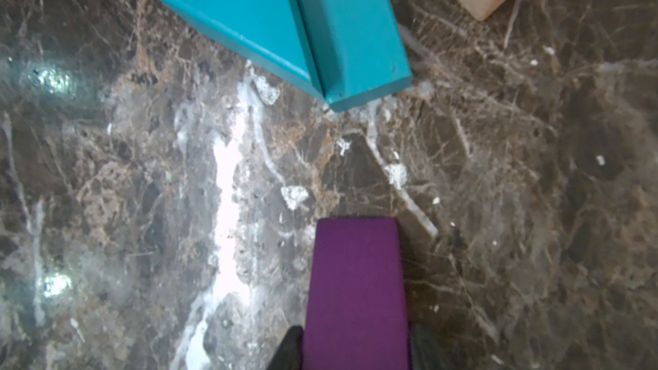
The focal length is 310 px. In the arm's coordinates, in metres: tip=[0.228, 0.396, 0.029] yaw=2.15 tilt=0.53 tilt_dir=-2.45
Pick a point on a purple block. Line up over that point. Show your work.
Purple block: pixel (355, 273)
Spot straight below the gripper: (359, 340)
Error right in the picture ≈ -0.001 m
Error up in the picture ≈ 0.020 m
Picture right, in the arm's axes = (cos(yaw), sin(yaw)) = (cos(2.15), sin(2.15)) = (-0.547, 0.837)
Picture up, in the arm's axes = (-sin(yaw), cos(yaw)) = (-0.837, -0.547)
Move = error right × picture right + error up × picture up = -0.001 × (-0.547, 0.837) + 0.020 × (-0.837, -0.547) = (-0.016, -0.012) m
Target = tip + move = (0.228, 0.396) + (-0.016, -0.012) = (0.212, 0.384) m
Length of the move = √((-0.016)² + (-0.012)²) = 0.02000 m
Lined up to begin with (within 0.02 m)? 0.02000 ≥ 0.02, so no
